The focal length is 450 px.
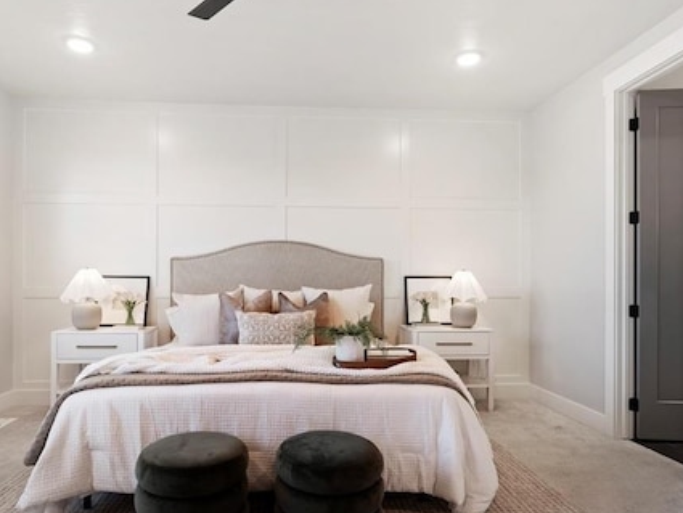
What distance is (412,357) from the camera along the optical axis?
2583mm

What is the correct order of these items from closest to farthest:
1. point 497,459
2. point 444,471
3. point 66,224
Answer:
point 444,471 → point 497,459 → point 66,224

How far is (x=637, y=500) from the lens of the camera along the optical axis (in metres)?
2.28

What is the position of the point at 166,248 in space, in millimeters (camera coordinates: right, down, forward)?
(-1608, -67, 4023)

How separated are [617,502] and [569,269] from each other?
194 centimetres

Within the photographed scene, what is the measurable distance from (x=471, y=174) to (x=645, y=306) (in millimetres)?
1841

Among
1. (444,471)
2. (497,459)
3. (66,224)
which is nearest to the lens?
(444,471)

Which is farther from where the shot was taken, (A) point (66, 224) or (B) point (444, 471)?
(A) point (66, 224)

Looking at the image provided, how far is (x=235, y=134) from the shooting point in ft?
13.6

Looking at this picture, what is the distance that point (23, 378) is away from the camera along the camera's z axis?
3.75 m

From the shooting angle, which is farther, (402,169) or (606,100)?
(402,169)

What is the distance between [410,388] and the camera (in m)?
2.10

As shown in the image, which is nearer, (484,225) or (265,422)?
(265,422)

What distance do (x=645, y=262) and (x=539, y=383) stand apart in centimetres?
145

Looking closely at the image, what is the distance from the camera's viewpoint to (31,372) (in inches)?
148

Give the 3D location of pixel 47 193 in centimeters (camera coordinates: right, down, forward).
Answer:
(-262, -55, 389)

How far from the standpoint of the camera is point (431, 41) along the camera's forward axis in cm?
310

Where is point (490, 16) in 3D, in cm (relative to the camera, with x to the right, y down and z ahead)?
(89, -143, 284)

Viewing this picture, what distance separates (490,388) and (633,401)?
0.99 meters

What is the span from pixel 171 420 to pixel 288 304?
1.67 meters

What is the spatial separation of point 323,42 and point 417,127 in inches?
60.1

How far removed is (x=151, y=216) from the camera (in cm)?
401

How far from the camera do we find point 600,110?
349cm
